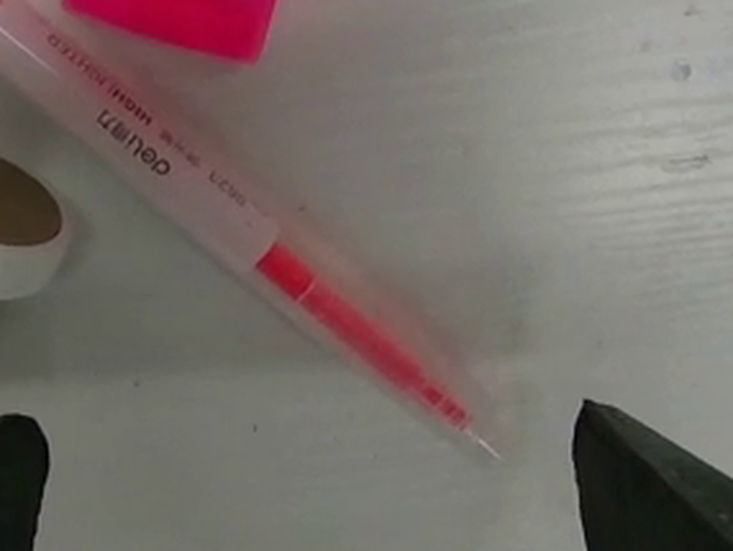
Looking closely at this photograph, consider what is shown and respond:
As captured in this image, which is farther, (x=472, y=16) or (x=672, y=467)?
(x=472, y=16)

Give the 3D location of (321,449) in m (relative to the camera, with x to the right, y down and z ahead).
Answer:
(-0.008, 0.030, 0.172)

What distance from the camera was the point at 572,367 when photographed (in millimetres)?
168

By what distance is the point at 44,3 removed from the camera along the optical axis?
0.137 m

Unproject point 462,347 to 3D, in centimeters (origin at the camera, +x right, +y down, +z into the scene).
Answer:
(1.5, 1.2, 16.5)

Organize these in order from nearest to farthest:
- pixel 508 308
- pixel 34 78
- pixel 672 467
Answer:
pixel 672 467
pixel 34 78
pixel 508 308

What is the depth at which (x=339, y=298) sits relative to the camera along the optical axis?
0.157 m

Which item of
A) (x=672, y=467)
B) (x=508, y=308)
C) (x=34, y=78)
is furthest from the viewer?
(x=508, y=308)

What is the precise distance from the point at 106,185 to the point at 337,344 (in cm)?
4.3

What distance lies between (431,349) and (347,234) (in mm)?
25

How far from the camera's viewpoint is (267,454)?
17.2 cm

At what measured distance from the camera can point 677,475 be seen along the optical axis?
11.2cm

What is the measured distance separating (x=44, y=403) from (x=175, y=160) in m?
0.051

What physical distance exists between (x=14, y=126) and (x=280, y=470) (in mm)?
72

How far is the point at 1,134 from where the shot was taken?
0.144 metres

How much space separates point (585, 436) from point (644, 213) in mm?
36

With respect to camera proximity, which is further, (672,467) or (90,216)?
(90,216)

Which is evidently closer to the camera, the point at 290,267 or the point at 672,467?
the point at 672,467

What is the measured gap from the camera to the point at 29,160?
146 mm

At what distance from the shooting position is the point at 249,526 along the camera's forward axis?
17.8 cm

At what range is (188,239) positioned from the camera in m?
0.153

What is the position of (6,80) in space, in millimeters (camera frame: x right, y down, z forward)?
(-50, -27, 140)

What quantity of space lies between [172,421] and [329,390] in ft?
0.087
